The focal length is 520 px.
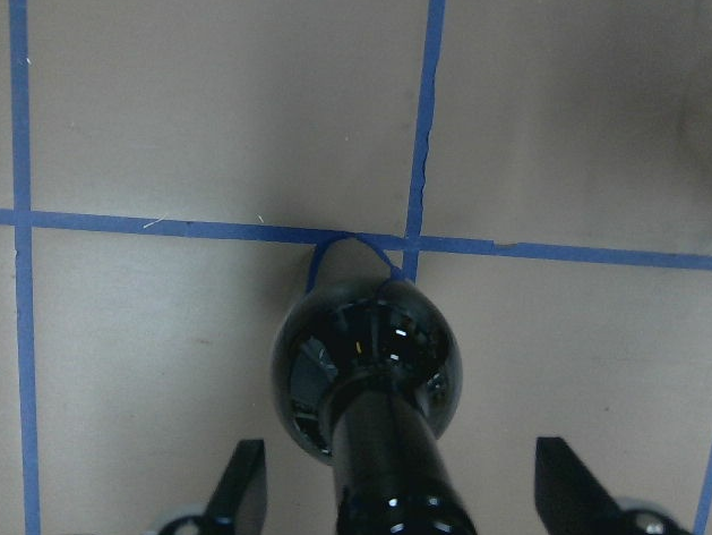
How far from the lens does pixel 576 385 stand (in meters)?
0.369

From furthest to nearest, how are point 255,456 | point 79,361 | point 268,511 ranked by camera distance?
point 268,511
point 79,361
point 255,456

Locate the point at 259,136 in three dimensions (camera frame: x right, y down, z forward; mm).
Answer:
(-59, -81, 324)

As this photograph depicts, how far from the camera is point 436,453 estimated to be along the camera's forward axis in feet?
0.410

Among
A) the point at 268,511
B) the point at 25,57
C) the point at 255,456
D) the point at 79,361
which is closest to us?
the point at 255,456

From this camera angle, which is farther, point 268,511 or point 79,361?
point 268,511

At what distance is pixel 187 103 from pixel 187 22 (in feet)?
0.152

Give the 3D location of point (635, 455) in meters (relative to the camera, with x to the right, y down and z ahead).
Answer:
(0.206, 0.138, 0.383)

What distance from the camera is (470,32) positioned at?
321 mm

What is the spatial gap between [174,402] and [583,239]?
0.295m

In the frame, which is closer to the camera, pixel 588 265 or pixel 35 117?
pixel 35 117

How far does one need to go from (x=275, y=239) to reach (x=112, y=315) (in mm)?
116

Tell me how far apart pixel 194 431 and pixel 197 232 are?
0.444ft

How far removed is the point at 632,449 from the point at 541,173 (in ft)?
0.704

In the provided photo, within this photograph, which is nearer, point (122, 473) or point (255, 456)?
point (255, 456)

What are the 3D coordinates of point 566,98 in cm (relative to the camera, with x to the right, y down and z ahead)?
(13.4, -10.8, 33.2)

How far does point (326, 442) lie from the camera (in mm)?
166

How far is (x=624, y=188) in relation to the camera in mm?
345

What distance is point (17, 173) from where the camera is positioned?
0.318 metres

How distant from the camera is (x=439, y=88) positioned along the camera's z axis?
1.069 feet

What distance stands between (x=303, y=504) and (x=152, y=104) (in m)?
0.285

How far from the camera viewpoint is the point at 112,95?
0.314 metres

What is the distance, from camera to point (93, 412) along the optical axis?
1.144 ft
